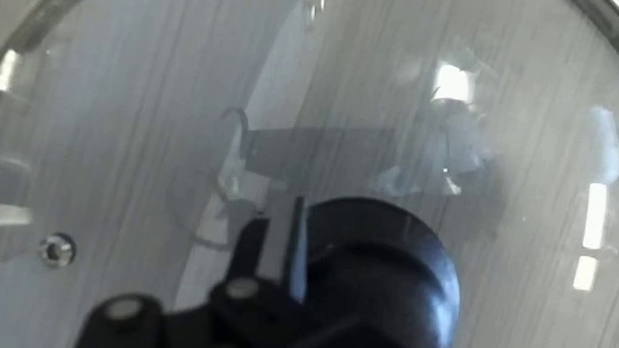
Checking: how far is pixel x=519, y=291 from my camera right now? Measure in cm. It's about 21.8 centimeters away.
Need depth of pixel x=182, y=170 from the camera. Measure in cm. Estimated at 21.2 centimeters.
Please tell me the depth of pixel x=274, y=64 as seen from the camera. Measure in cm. The camera is 20.8 centimeters from pixel x=274, y=64.
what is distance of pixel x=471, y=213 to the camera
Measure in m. Maybe 0.215 meters.
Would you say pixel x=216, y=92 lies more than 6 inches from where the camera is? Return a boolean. true
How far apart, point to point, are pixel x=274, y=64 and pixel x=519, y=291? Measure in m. The distance is about 0.111 meters.
